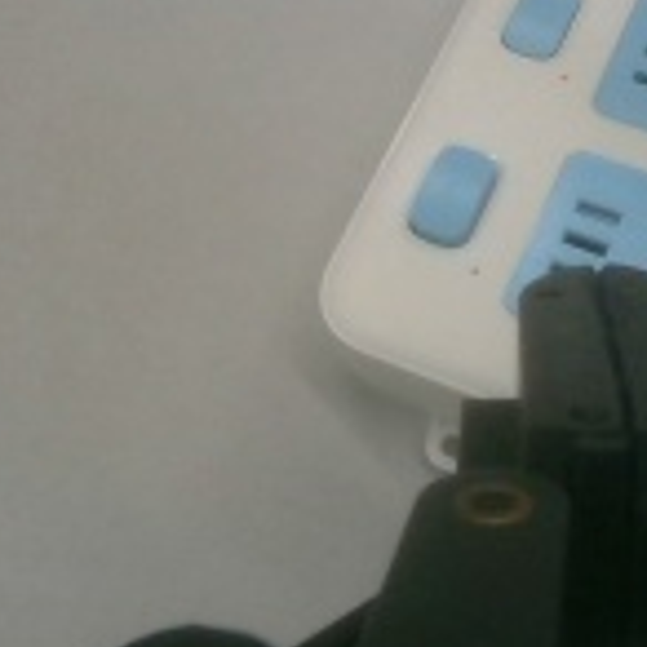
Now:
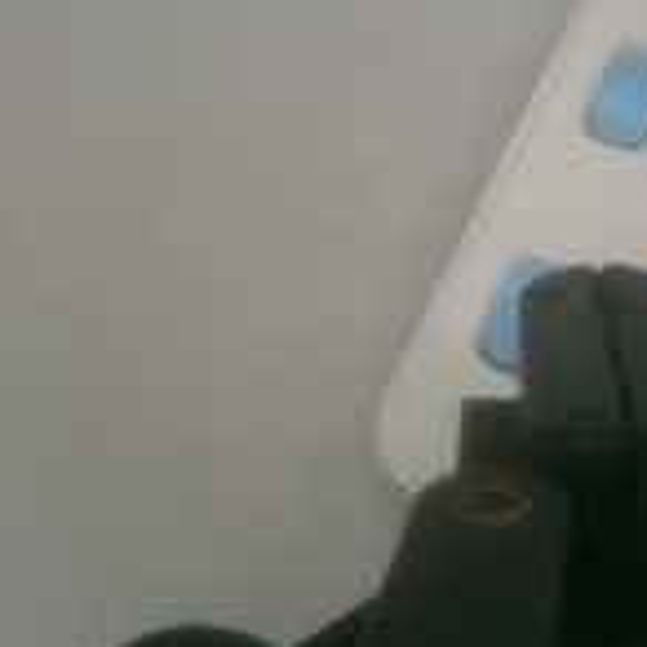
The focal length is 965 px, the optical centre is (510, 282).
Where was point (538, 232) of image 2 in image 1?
[463, 127]
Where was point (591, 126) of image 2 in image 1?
[508, 40]
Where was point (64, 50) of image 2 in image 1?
[35, 13]
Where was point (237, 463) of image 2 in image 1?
[192, 361]
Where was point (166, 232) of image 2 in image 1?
[127, 165]
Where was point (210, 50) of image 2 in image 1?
[170, 11]
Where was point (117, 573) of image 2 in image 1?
[78, 463]
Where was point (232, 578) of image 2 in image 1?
[187, 462]
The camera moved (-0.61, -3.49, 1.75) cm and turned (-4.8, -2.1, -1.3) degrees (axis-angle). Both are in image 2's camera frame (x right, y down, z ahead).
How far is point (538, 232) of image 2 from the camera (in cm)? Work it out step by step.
Same point in image 1: (463, 127)
Lens distortion: small
Corrected for the turn = (463, 127) rotated by (4.8, 2.1, 1.3) degrees = (502, 42)
Parallax in y = 42 - 232 = -190 px
Pixels from centre = 42 - 282 = -240 px
Depth = (focal length · move down - pixels from centre · move ahead) / parallax = (965 · (-3.49) - (-240) · 1.75) / (-190) = (-3367.85 - (-420)) / (-190) = -2947.85 / (-190) = 15.5 cm
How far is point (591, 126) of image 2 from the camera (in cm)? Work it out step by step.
Same point in image 1: (508, 40)
Lens distortion: small
Corrected for the turn = (508, 40) rotated by (4.8, 2.1, 1.3) degrees = (550, -48)
Parallax in y = -48 - 126 = -174 px
Pixels from centre = -48 - 282 = -330 px
Depth = (focal length · move down - pixels from centre · move ahead) / parallax = (965 · (-3.49) - (-330) · 1.75) / (-174) = (-3367.85 - (-577.5)) / (-174) = -2790.35 / (-174) = 16.0 cm
